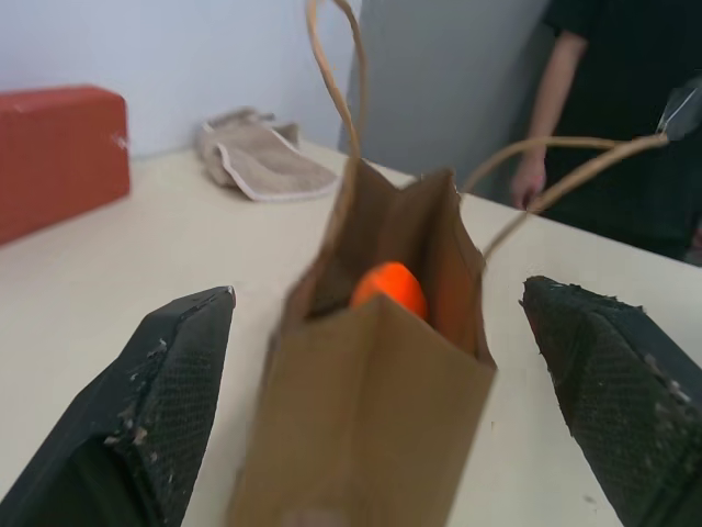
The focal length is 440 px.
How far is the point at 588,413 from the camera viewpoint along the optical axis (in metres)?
0.08

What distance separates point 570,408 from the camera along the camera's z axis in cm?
8.2

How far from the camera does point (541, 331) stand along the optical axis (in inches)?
3.68

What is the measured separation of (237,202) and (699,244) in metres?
0.91

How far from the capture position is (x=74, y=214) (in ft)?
1.51

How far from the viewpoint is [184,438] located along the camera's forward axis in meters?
0.07

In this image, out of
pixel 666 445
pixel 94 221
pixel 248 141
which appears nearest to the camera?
pixel 666 445

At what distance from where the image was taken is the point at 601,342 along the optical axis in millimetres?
72

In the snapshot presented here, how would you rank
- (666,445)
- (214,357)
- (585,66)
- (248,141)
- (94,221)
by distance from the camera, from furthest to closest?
(585,66)
(248,141)
(94,221)
(214,357)
(666,445)

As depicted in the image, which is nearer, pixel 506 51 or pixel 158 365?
pixel 158 365

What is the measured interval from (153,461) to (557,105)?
100.5 cm

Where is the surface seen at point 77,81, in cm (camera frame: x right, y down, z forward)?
(-31.8, -21.4, 49.8)

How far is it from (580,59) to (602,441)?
0.99 metres

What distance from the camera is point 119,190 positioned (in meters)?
0.50

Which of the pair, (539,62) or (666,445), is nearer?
(666,445)

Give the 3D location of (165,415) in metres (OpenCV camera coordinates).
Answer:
(-0.027, 0.022, 0.064)

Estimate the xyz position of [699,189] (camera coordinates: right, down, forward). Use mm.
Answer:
(663, -143, 810)

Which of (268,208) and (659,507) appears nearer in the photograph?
(659,507)

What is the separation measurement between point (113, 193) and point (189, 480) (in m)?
0.51

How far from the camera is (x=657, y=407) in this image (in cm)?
6.2

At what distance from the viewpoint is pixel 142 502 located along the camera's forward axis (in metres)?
0.06

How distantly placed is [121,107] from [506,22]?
78.2 centimetres
